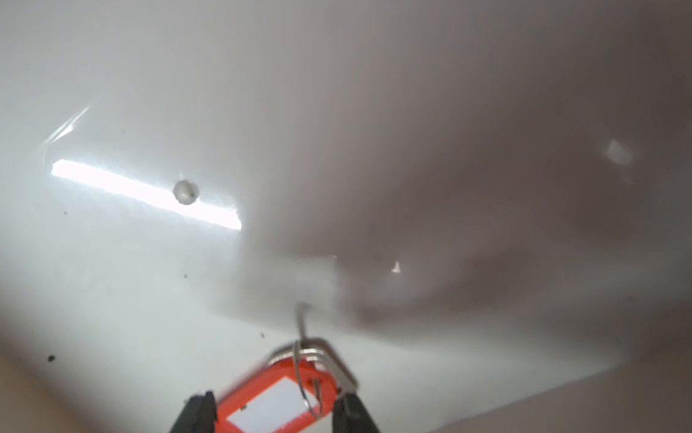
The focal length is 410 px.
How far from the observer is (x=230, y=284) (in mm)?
107

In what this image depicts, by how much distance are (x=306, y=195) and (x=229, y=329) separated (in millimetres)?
46

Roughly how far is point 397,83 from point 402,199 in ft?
0.08

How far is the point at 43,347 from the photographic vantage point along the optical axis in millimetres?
118

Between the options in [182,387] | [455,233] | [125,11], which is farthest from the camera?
[182,387]

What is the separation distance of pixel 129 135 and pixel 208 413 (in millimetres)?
61

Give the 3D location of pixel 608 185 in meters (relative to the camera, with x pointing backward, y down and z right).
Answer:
(-0.098, -0.007, 0.053)

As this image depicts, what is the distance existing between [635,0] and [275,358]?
0.11 m

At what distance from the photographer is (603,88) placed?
0.288 ft

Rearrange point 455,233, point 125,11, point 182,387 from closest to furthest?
point 125,11, point 455,233, point 182,387

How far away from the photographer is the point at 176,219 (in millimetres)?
98

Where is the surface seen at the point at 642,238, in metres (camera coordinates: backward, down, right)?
(-0.104, 0.004, 0.063)

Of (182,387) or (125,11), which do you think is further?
(182,387)

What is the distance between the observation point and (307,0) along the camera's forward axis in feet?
0.25

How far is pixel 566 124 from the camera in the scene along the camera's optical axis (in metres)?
0.09

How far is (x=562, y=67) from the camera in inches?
3.36

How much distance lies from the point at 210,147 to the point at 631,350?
11.3cm

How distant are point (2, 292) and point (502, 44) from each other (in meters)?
0.14

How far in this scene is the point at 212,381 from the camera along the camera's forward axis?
0.408 ft

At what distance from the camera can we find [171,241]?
101 millimetres

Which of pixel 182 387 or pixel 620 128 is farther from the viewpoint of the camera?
pixel 182 387

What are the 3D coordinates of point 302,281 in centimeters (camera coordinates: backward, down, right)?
(-10.7, 1.6, -1.2)

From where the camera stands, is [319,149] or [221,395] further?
[221,395]
